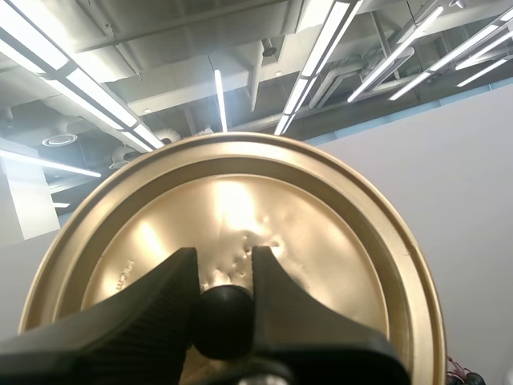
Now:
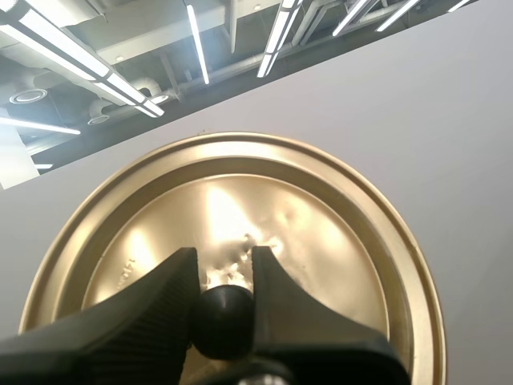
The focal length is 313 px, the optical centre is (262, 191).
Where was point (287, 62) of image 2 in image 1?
[303, 124]
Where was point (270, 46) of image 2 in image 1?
[288, 107]
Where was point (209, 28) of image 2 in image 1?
[233, 89]
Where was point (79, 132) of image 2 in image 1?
[100, 175]
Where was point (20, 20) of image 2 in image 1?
[67, 76]
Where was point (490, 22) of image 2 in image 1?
[495, 111]
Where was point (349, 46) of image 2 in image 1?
[362, 111]
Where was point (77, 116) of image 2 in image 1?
[100, 160]
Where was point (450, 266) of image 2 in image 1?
[466, 347]
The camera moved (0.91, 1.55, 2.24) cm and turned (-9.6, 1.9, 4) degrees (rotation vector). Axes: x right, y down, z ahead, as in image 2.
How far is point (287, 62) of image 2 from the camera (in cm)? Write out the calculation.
In image 1: (303, 124)
Lens distortion: small
Without the rotation = (303, 124) rotated by (9.6, -1.9, -4) degrees = (287, 64)
Shift in y = 64 - 62 = 2 px, too small to triangulate
Depth by eye ≈ 475.5 cm
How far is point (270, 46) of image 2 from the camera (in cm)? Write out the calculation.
In image 1: (288, 107)
Lens distortion: small
Without the rotation = (288, 107) rotated by (9.6, -1.9, -4) degrees = (271, 46)
Shift in x = 271 - 270 = 1 px, too small to triangulate
Depth by eye ≈ 388.1 cm
